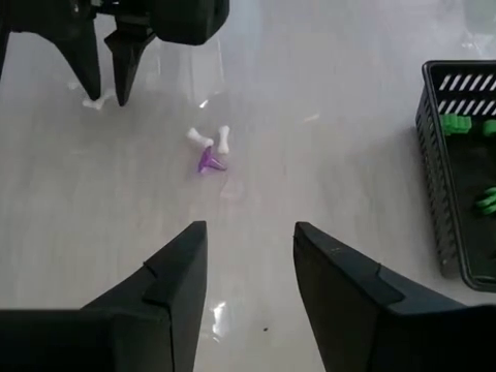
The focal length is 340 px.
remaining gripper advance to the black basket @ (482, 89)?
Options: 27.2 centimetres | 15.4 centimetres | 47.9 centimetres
15.4 centimetres

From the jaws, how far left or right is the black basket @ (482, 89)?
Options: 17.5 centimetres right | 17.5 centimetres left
17.5 centimetres right

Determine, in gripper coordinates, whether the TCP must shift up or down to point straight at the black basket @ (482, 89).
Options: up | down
up

